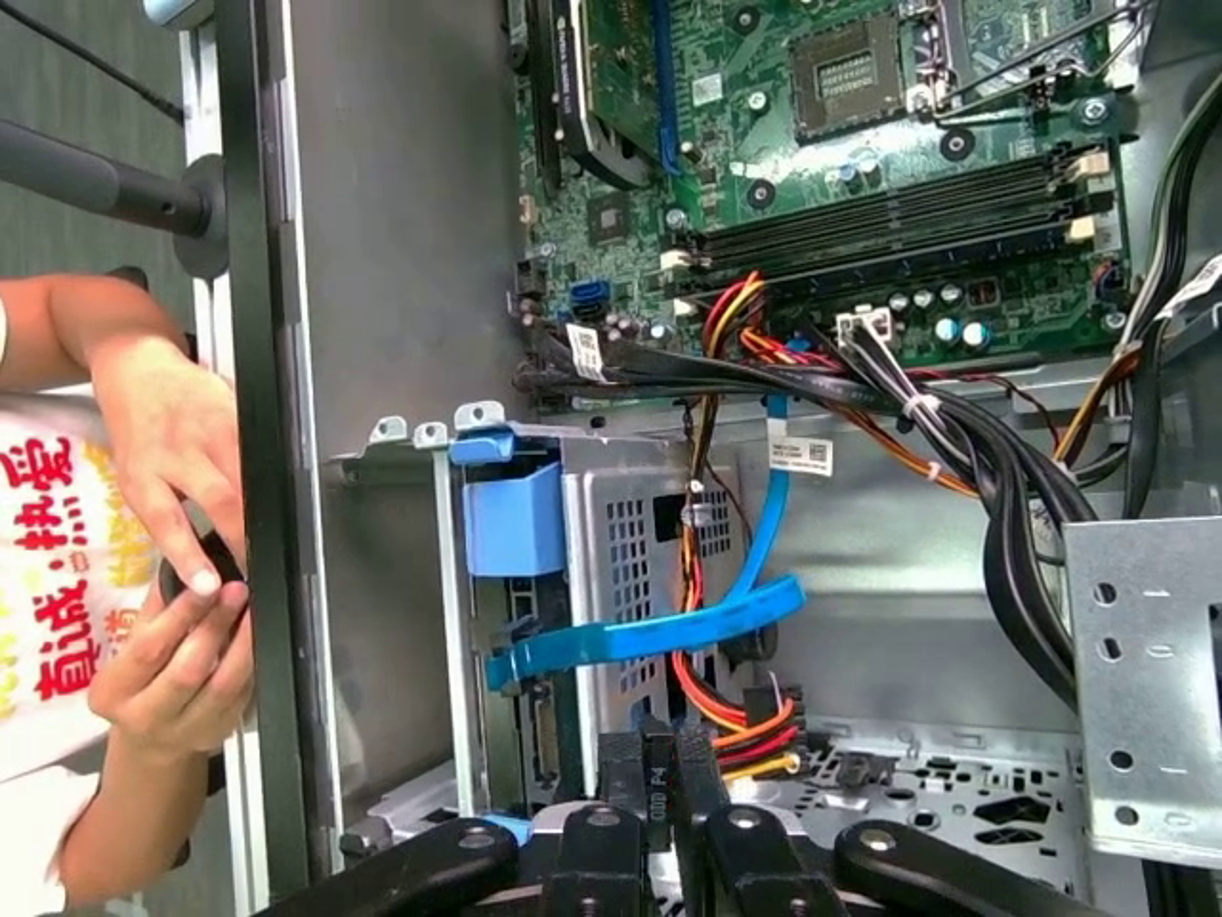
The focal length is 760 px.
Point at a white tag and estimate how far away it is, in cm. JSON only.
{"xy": [583, 339], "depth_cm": 26.6}
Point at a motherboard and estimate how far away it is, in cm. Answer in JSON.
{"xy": [905, 161], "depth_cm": 28.5}
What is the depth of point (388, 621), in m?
0.275
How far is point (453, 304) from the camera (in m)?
0.320
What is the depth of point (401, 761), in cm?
26.9
